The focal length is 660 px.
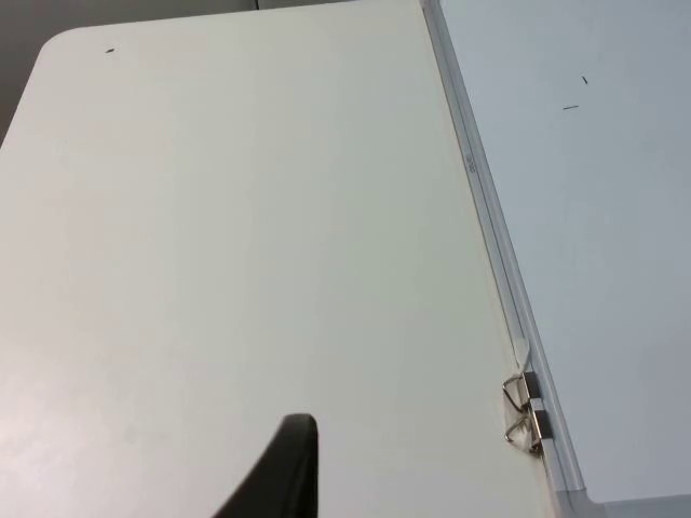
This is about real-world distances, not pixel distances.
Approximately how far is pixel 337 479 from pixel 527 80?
1.353ft

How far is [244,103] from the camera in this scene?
65.0cm

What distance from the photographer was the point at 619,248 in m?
0.492

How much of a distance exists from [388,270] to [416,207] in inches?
2.72

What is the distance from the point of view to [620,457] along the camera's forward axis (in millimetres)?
397

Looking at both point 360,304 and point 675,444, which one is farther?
point 360,304

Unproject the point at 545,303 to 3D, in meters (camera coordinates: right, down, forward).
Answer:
(0.139, 0.023, 0.468)

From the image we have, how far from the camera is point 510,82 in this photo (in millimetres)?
622

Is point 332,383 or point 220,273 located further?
point 220,273

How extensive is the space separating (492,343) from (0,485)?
0.333 metres

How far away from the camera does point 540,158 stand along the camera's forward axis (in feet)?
1.830

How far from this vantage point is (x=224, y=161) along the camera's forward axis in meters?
0.599

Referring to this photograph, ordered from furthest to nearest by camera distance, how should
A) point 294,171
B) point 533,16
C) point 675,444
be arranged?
1. point 533,16
2. point 294,171
3. point 675,444

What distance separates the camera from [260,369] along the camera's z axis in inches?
18.12

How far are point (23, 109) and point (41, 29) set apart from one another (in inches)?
8.30

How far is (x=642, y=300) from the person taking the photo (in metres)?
0.463

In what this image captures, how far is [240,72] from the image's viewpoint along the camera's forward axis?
68.1 cm

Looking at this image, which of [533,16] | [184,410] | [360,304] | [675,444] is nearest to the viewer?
[675,444]

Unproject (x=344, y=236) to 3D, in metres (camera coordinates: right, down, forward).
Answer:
(-0.003, -0.028, 0.530)

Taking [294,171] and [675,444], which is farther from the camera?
[294,171]

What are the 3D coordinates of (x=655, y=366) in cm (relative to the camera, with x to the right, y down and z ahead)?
(19.8, 6.2, 43.1)

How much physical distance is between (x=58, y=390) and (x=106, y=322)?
0.059 meters

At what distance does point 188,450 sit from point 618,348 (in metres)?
0.289
